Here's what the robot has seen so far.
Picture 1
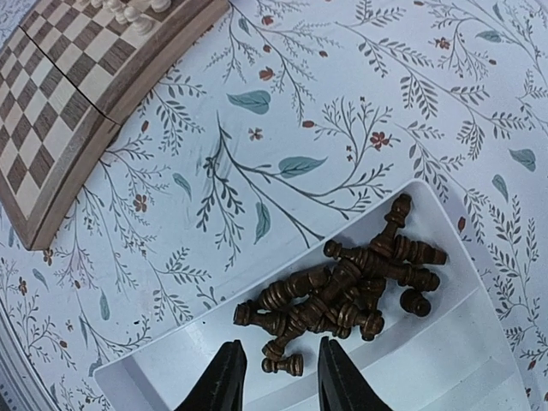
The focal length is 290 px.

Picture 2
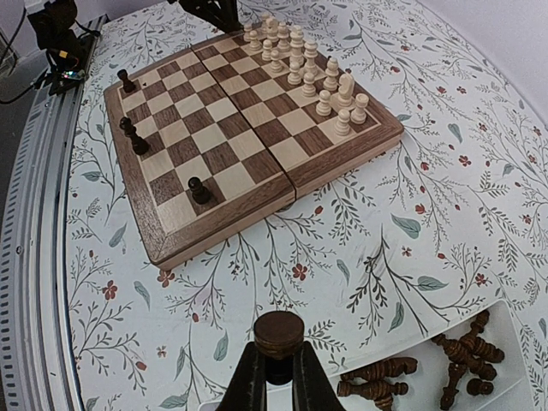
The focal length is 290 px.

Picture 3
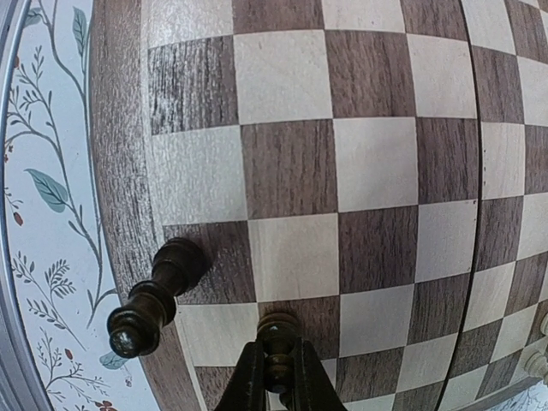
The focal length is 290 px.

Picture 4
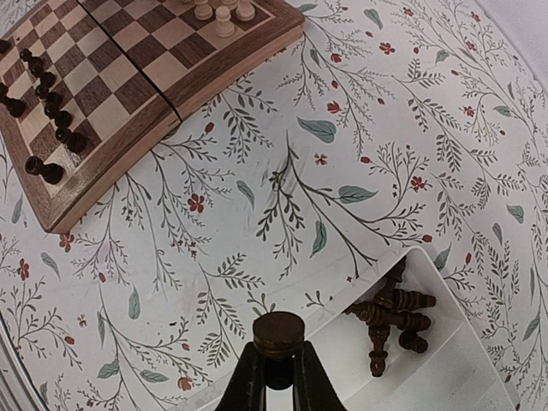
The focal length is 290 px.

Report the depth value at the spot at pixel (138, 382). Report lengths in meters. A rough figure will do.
0.19 meters

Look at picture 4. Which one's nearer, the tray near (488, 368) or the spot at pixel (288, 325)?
the spot at pixel (288, 325)

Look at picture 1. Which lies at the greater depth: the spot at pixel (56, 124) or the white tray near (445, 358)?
the spot at pixel (56, 124)

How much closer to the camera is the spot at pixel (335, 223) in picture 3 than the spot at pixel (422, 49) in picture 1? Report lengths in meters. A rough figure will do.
0.10 meters

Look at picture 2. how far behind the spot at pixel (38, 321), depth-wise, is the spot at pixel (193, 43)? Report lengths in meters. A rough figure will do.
0.20 meters

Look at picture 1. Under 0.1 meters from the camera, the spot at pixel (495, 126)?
no

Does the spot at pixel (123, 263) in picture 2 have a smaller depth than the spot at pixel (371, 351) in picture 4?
no

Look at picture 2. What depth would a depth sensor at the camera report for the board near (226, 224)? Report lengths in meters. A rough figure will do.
0.25 meters

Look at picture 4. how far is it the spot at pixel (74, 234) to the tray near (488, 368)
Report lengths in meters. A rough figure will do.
0.37 meters

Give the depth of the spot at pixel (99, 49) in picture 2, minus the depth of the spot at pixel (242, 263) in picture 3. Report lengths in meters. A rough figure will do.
0.36 meters

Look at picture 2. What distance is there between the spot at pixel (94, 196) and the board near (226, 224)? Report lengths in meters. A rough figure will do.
0.18 meters

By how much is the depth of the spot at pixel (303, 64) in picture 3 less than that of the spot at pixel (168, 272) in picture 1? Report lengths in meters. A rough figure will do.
0.11 meters

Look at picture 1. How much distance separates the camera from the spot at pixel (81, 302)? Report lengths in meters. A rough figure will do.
0.21 meters

